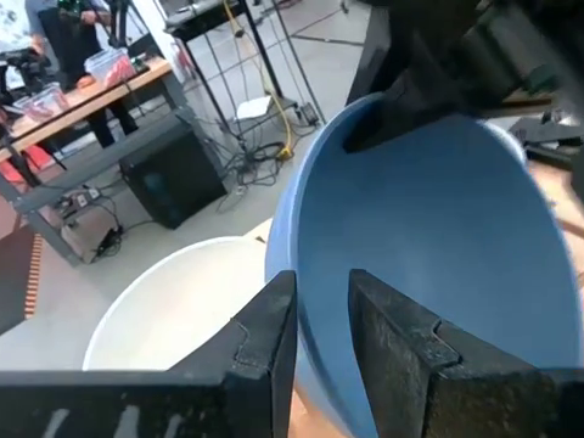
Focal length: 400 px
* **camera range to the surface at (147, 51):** 2.64 m
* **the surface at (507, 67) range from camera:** 0.11 m
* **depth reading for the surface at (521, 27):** 0.10 m
